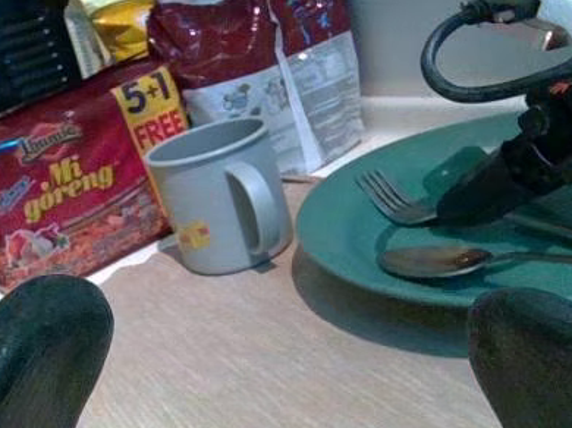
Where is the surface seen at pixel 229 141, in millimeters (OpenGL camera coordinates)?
(-38, 48, -401)

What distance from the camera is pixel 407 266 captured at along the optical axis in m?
0.296

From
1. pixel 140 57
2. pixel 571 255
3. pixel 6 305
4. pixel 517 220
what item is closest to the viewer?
pixel 6 305

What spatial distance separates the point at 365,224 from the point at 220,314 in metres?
0.096

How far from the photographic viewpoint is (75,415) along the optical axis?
0.087 meters

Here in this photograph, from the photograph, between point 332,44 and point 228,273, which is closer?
point 228,273

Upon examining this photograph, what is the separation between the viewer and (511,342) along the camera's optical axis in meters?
0.091

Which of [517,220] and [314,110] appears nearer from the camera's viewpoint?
[517,220]

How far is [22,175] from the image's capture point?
388 millimetres

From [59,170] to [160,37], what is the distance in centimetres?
13.1

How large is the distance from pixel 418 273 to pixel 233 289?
4.38 inches

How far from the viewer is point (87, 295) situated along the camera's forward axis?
8.7 cm

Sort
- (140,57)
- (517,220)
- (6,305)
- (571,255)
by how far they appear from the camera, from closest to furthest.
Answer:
(6,305) < (571,255) < (517,220) < (140,57)

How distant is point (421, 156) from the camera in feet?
1.287

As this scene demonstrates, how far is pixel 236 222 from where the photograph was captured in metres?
0.350

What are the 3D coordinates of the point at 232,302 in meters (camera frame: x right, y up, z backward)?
(-0.030, -0.050, -0.331)

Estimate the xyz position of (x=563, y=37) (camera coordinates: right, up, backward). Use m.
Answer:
(0.114, 0.072, -0.260)

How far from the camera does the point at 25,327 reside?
7.2cm

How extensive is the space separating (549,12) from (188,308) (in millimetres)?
225

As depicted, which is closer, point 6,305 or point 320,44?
point 6,305

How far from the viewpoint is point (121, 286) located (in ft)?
1.267

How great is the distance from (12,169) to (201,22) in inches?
6.96

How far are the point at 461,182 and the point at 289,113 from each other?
19.4 centimetres
